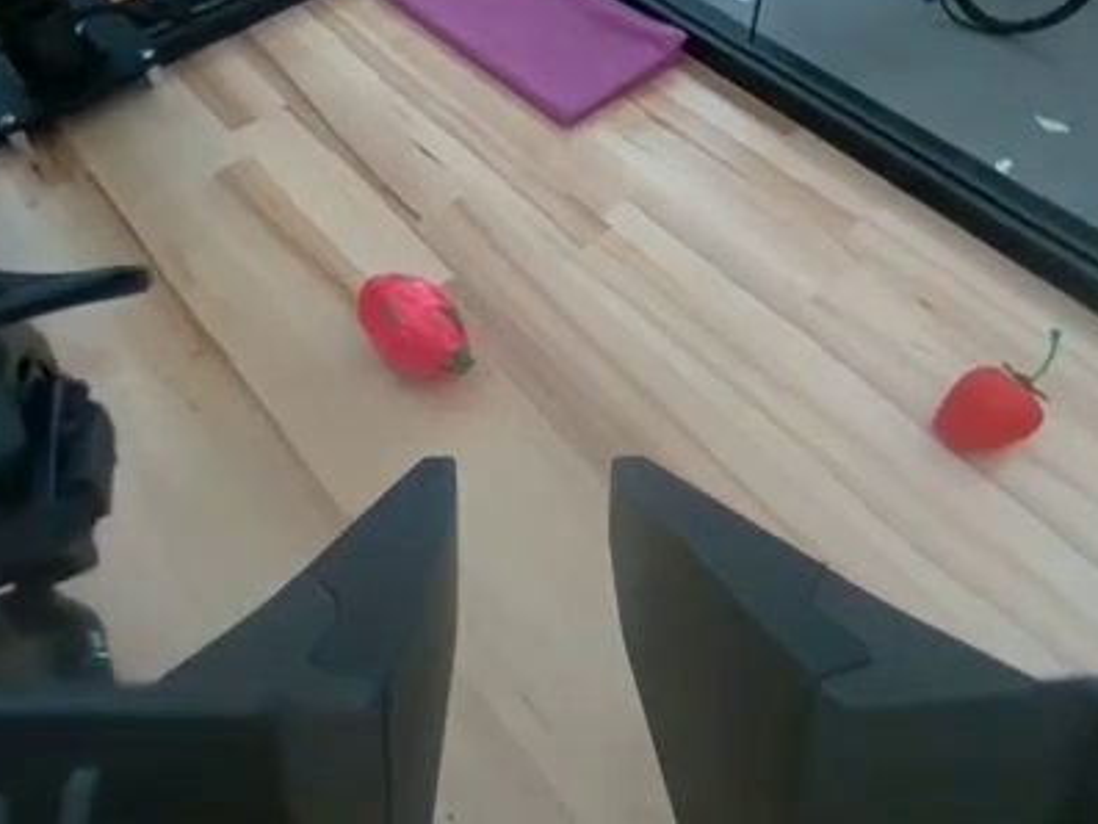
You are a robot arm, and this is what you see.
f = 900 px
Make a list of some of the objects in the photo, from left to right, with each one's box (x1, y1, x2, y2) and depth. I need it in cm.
red strawberry: [357, 274, 473, 379], 46.0 cm
red strawberry: [932, 329, 1062, 453], 42.5 cm

